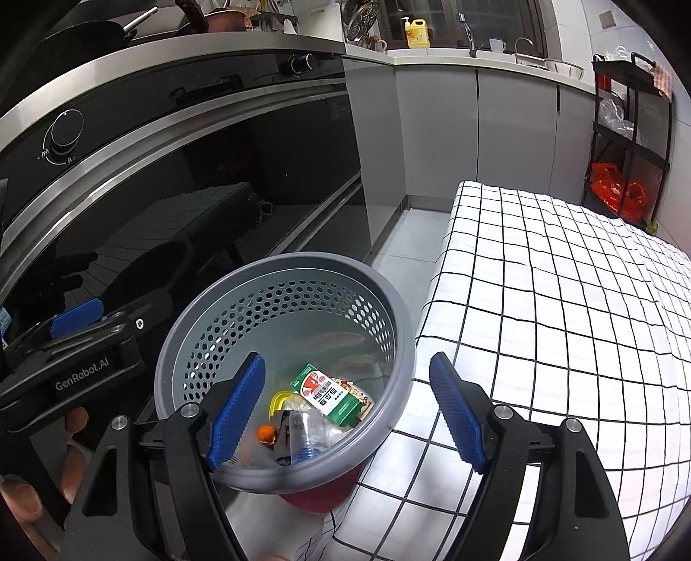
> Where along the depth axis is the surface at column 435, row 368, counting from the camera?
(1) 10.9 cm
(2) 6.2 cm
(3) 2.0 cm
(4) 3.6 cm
(1) 10.9 cm
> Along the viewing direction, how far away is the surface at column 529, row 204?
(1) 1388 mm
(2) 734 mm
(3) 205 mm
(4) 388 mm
(4) 388 mm
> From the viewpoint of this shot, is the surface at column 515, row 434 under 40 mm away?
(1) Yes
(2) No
(2) No
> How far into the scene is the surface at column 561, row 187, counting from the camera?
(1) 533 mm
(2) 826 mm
(2) 826 mm
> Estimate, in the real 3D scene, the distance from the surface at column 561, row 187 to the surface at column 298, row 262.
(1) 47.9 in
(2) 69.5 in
(1) 47.9 in
